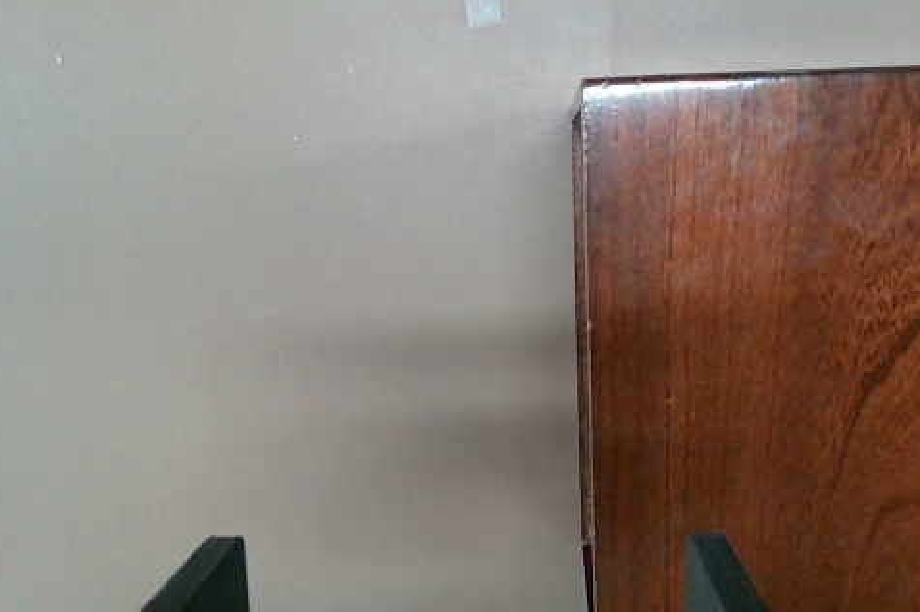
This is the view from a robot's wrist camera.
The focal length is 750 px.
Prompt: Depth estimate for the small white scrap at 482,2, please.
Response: The camera is 52.9 centimetres from the small white scrap at 482,2.

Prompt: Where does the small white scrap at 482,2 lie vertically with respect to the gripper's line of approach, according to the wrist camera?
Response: Looks like 22.7 centimetres up.

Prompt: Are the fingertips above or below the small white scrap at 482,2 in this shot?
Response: The fingertips appear below the small white scrap at 482,2 in the shot.

